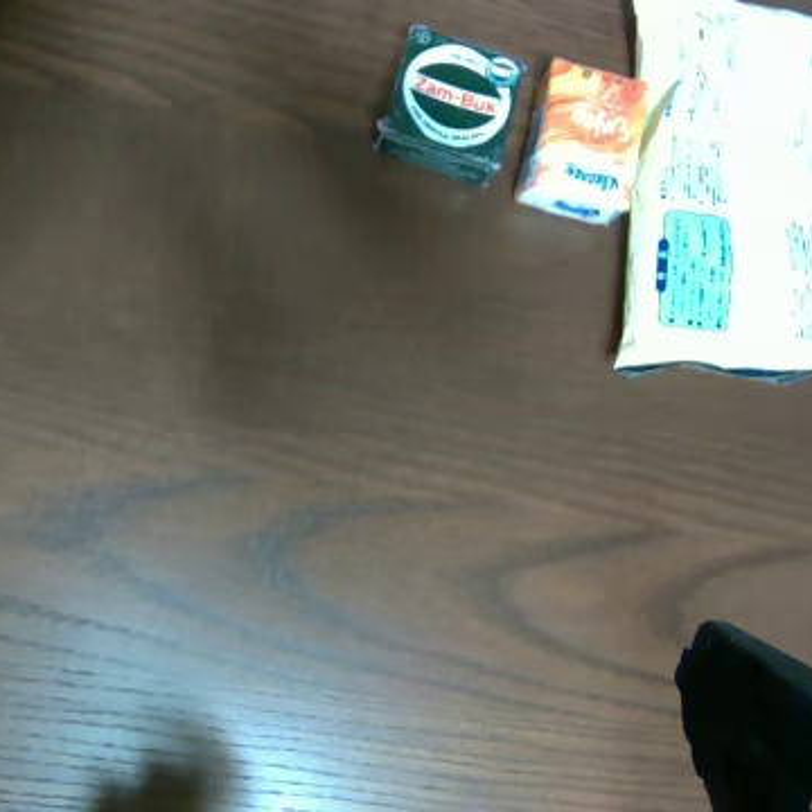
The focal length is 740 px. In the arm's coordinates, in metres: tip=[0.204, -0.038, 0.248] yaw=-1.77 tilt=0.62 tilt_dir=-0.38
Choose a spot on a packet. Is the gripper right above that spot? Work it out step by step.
Packet: at (745, 195)
Going straight down, the gripper lands at: (245, 561)
Error right in the picture: about 0.243 m
Error up in the picture: about 0.183 m
Picture right, in the arm's axes = (cos(yaw), sin(yaw)) = (cos(-1.77), sin(-1.77)) = (-0.198, -0.980)
Picture up, in the arm's axes = (-sin(yaw), cos(yaw)) = (0.980, -0.198)
Move = error right * picture right + error up * picture up = 0.243 * (-0.198, -0.980) + 0.183 * (0.980, -0.198) = (0.131, -0.274) m
Target = tip + move = (0.204, -0.038) + (0.131, -0.274) = (0.335, -0.312) m
Length of the move = sqrt(0.131^2 + (-0.274)^2) = 0.304 m
Lined up (within 0.02 m)? 0.304 >= 0.02, so no
